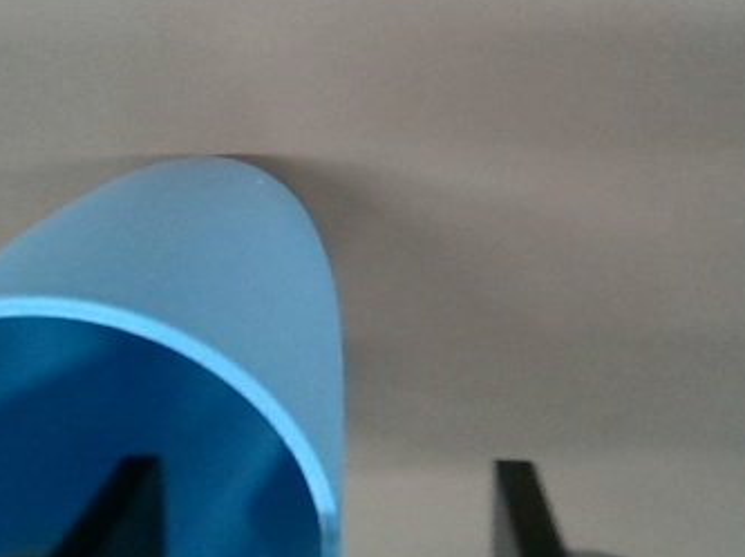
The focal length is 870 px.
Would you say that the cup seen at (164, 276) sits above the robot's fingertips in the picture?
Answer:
yes
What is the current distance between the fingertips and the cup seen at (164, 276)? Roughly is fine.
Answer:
approx. 6 centimetres
